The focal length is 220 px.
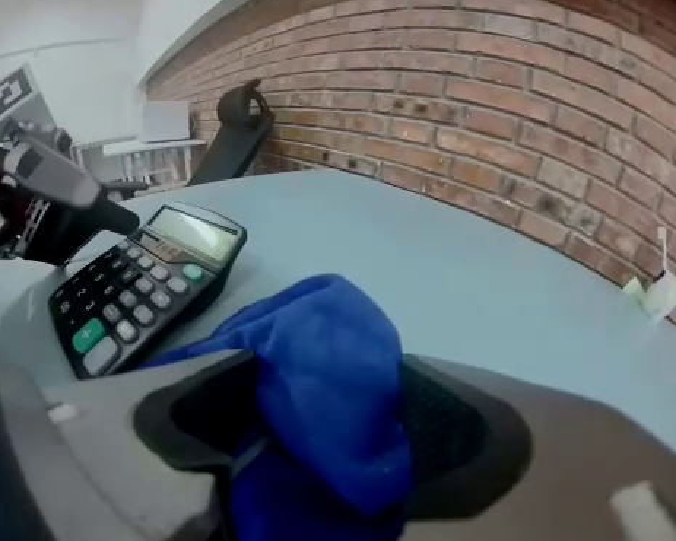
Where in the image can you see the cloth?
(317, 411)

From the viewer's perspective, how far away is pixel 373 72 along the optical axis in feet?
1.460

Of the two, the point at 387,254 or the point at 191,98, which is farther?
the point at 191,98

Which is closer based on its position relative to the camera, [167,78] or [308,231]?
[308,231]

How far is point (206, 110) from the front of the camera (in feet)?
3.202

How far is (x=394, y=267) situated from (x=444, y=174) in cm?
36.8

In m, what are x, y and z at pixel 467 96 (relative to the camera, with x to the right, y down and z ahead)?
(0.294, -0.373, 0.359)

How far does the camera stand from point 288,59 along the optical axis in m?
0.560

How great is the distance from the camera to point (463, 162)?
0.431m

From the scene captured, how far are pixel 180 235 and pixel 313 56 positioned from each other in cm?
74.9

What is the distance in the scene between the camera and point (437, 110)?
0.410 meters

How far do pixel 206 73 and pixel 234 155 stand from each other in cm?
92.3

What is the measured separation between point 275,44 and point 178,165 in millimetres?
965

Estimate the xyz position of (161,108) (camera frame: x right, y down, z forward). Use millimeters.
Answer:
(-1040, -927, 858)

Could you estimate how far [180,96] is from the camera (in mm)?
1147

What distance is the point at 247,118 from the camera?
0.545 meters

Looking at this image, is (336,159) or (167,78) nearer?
(336,159)

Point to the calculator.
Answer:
(142,280)

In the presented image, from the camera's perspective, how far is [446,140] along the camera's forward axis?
432 millimetres
